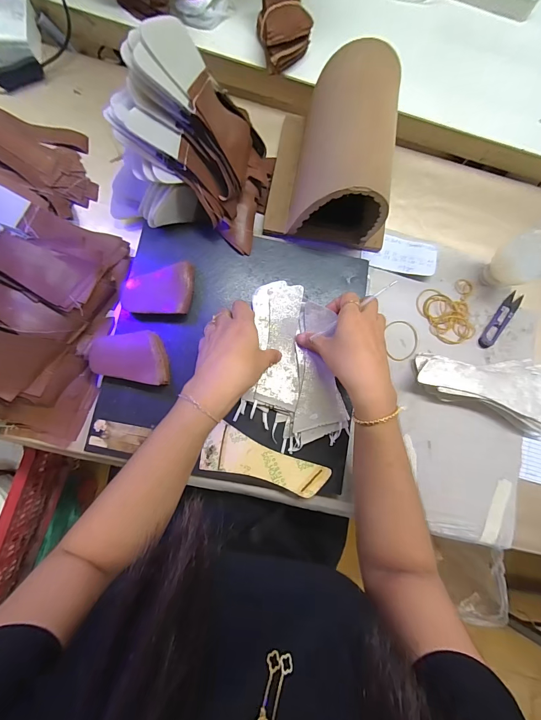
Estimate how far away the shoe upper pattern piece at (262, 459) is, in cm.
40.4
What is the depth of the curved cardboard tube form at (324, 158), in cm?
41.9
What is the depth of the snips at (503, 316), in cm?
47.6
